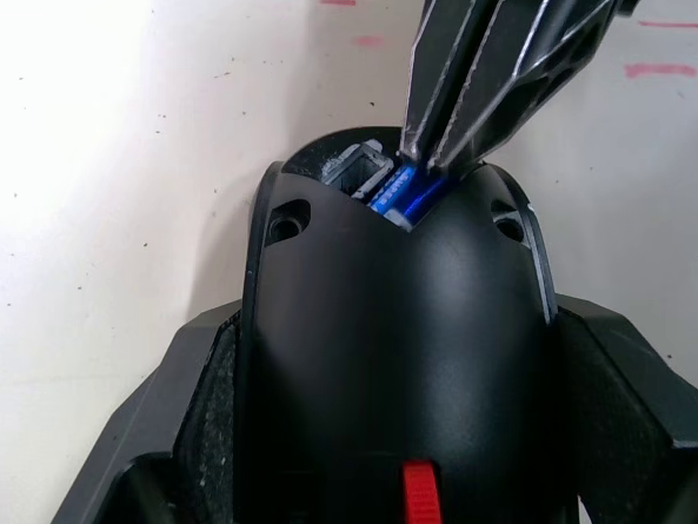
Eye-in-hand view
Operator: Which is nearer to the camera, would you say: the point at x=164, y=223 or the blue battery at x=398, y=196? Tell me briefly.
Robot: Going with the blue battery at x=398, y=196.
Operator: the point at x=314, y=32 further than 30cm from cam
Robot: no
Operator: Find the distance between the point at x=605, y=249 and the camera. Use cm. Tell me briefly.
Robot: The point at x=605, y=249 sits about 12.0cm away.
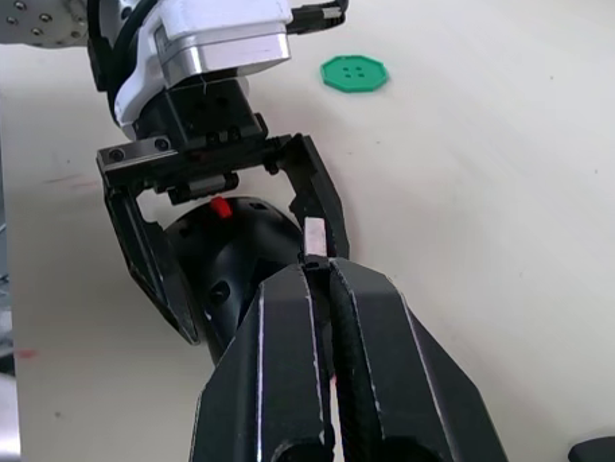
Operator: Which is nearer to the camera, would you say: the point at x=57, y=190 or the point at x=49, y=416? Tell me briefly.
Robot: Going with the point at x=49, y=416.
Operator: the point at x=16, y=166 further than 15cm from cam
Robot: yes
Operator: Find the distance between the point at x=386, y=182 and the camera. Use cm. Tell me briefly.
Robot: The point at x=386, y=182 sits about 31.0cm away.
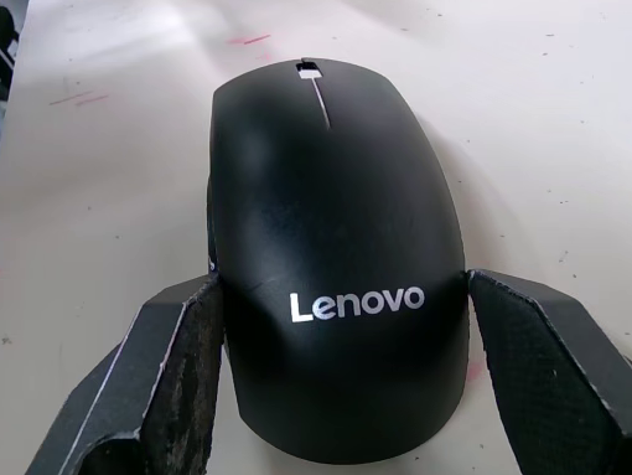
Operator: Which is nearer to the camera, would you say: the mouse cover at x=332, y=253 or the point at x=117, y=27? Tell me briefly.
Robot: Going with the mouse cover at x=332, y=253.
Operator: the point at x=526, y=435 further than 6cm from cam
Robot: yes
Operator: Find the distance between the point at x=127, y=26 and the camera. Use cm. Tell me briefly.
Robot: The point at x=127, y=26 sits about 30.5cm away.
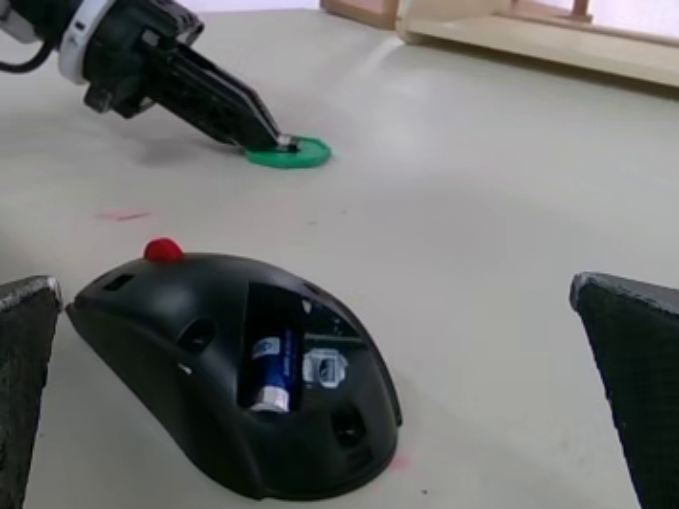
Operator: Which is nearer to the camera, would you say: the point at x=50, y=284 or the point at x=188, y=421? Tell me briefly.
Robot: Going with the point at x=50, y=284.
Operator: the point at x=220, y=473 further than 8cm from cam
Robot: yes
Operator: Find the distance between the blue battery at x=272, y=368 and the camera. Use cm. Tell me briefly.
Robot: The blue battery at x=272, y=368 sits about 19.4cm away.
